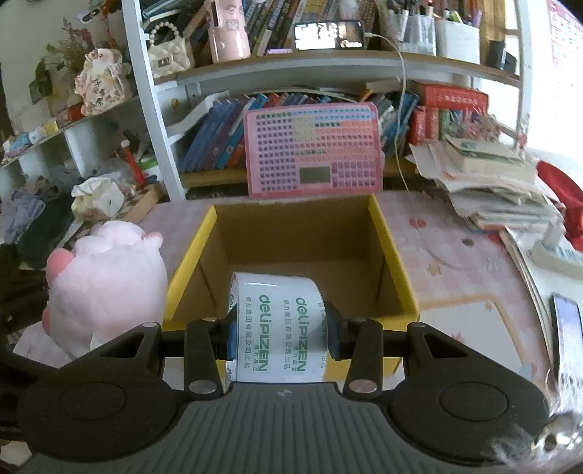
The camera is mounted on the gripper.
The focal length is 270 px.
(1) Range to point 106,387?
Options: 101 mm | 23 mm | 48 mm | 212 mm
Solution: 48 mm
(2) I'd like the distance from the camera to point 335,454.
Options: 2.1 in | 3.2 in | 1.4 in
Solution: 1.4 in
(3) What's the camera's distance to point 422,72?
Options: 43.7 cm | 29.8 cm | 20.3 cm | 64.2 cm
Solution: 64.2 cm
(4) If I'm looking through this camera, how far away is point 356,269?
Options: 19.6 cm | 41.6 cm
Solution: 41.6 cm
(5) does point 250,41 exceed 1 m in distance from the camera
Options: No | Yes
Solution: No
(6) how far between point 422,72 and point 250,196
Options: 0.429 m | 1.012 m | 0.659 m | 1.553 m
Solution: 0.659 m
